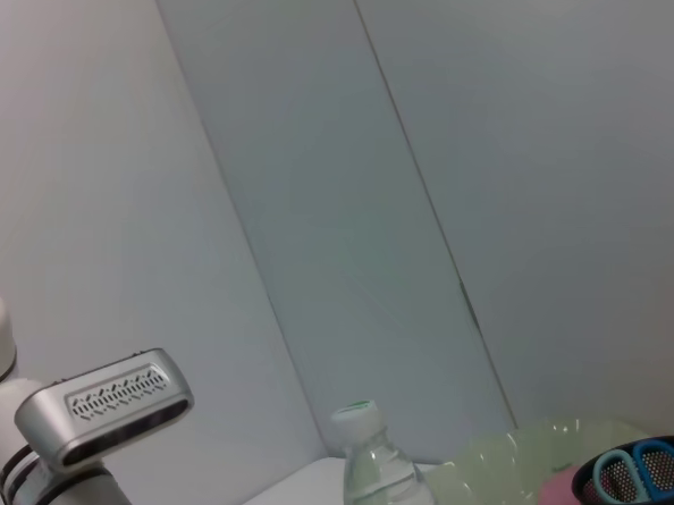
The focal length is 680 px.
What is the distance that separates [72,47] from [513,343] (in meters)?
0.678

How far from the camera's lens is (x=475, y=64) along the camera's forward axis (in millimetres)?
591

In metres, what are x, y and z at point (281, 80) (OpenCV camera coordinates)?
(-0.065, -0.206, 0.819)

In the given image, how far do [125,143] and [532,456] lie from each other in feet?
2.116

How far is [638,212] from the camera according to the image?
20.33 inches

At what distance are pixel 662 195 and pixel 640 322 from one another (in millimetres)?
107

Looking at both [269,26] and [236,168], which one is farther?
[236,168]

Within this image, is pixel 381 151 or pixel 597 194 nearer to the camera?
pixel 597 194

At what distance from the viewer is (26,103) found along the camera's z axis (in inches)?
34.19

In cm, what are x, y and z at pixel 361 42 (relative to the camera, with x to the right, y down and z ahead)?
(2.5, -21.2, 69.5)

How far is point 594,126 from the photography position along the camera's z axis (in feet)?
1.715

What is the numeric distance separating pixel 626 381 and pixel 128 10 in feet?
2.622

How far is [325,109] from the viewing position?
772mm

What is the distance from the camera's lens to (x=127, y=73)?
952 mm

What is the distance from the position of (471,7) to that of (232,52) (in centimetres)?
39.8

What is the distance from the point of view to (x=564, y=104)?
0.537 m

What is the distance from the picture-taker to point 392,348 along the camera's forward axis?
81.1 cm

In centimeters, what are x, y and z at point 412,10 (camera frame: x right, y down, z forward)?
(6.9, -22.1, 63.0)

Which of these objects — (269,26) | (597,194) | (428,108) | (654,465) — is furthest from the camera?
(269,26)

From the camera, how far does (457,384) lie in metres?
0.738

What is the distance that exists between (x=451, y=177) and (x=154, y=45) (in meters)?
0.541

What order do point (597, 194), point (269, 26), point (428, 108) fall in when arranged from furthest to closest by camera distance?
1. point (269, 26)
2. point (428, 108)
3. point (597, 194)

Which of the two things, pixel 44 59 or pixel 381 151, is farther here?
pixel 44 59
